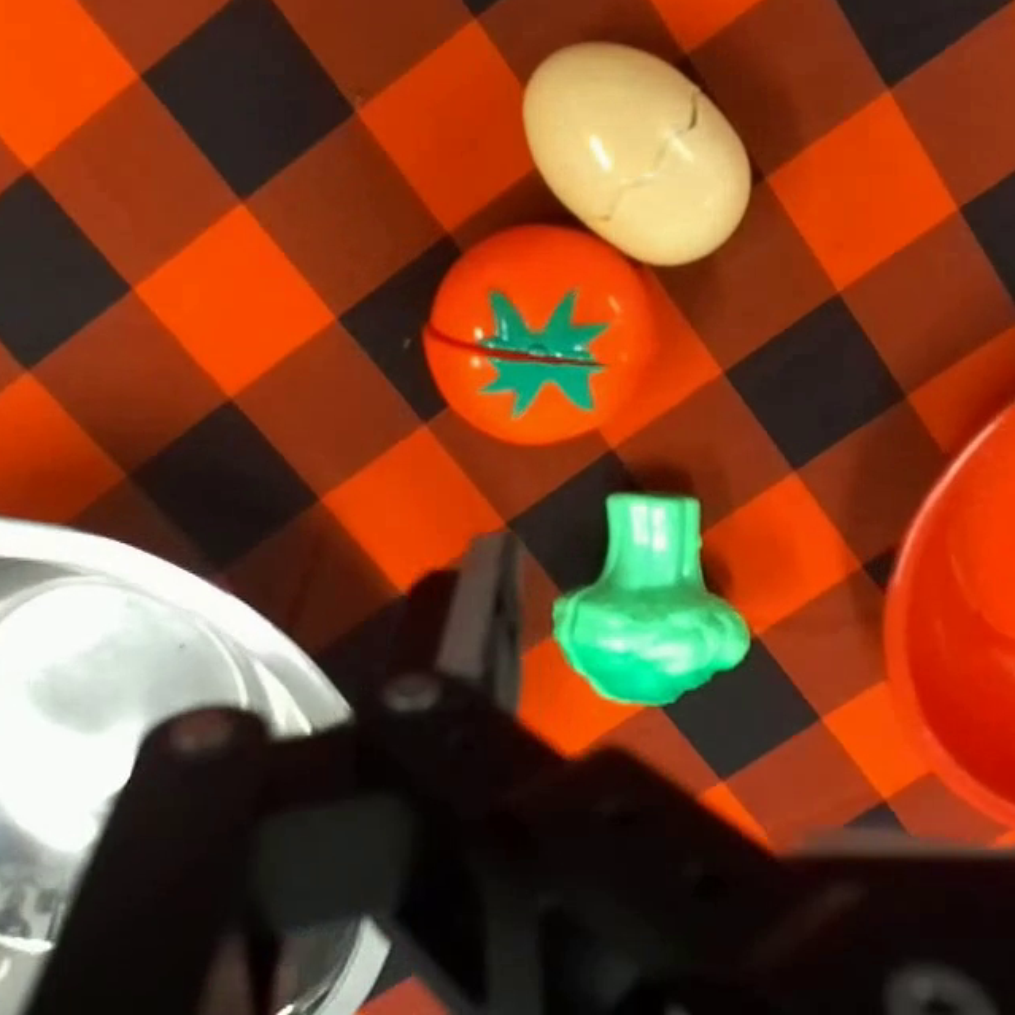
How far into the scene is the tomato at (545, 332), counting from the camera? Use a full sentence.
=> By my estimate, the tomato at (545, 332) is 11.4 inches from the camera.
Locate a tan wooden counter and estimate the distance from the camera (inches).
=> I can't spot any tan wooden counter.
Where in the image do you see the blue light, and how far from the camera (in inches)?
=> This image doesn't seem to have a blue light in it.
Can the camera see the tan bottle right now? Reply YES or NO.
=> NO
